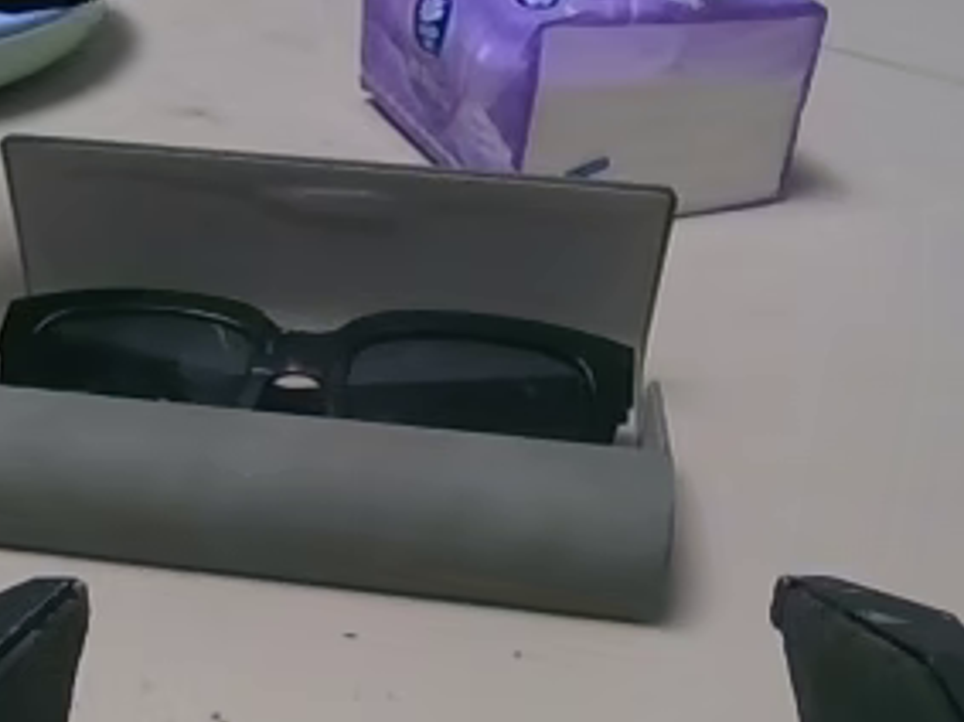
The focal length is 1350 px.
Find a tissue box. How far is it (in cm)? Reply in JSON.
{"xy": [516, 52], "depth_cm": 36.6}
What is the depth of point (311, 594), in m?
0.26
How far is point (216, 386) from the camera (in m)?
0.29
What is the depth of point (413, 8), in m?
0.42
